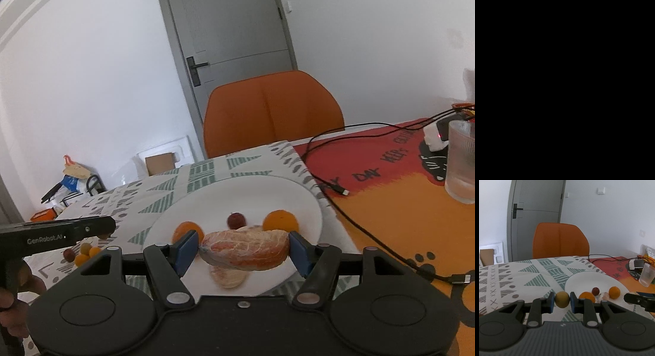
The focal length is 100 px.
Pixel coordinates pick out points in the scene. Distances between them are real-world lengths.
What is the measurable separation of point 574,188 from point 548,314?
1610 mm

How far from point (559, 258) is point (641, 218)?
29.12 inches

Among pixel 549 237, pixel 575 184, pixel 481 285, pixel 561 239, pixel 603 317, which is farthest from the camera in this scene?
pixel 575 184

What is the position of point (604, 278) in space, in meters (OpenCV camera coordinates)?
(0.131, 0.037, 0.332)

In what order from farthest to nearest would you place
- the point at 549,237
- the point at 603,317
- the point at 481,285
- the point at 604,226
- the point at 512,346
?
the point at 604,226
the point at 549,237
the point at 481,285
the point at 603,317
the point at 512,346

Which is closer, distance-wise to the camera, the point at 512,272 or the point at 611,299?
the point at 611,299

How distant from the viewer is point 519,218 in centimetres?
125.9

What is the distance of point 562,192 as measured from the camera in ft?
4.505

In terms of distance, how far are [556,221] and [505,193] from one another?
39.32 inches

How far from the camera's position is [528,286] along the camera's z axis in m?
0.277

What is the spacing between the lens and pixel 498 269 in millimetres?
329

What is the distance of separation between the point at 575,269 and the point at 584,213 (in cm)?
100.4

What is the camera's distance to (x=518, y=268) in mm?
356

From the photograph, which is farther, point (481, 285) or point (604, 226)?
point (604, 226)

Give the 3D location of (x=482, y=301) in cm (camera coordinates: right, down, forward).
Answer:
(-21.9, 8.5, 18.3)

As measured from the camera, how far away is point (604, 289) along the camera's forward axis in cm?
31.0

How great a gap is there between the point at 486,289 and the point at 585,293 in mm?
289

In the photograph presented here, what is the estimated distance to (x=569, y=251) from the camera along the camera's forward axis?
0.805m

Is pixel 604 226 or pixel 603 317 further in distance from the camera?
pixel 604 226

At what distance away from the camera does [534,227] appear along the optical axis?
1452 millimetres

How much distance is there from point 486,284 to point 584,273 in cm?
32.9

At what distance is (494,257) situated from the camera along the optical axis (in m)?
1.280

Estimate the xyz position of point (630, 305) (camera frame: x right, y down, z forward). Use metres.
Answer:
(0.176, 0.102, 0.223)
